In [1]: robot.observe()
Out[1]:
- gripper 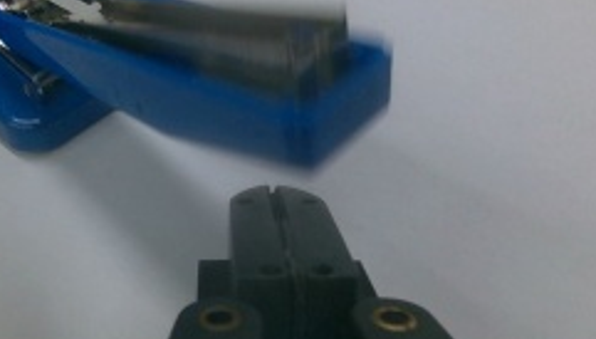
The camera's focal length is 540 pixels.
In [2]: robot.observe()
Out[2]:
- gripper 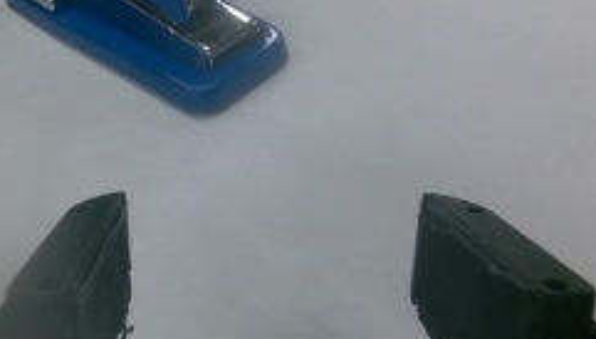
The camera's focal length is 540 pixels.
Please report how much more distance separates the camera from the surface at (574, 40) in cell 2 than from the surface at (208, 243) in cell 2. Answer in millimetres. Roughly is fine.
69
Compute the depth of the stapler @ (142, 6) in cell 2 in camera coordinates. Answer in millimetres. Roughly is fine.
194
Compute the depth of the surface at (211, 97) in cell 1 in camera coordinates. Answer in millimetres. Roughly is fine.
77
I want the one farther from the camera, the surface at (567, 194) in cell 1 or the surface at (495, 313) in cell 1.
surface at (567, 194) in cell 1
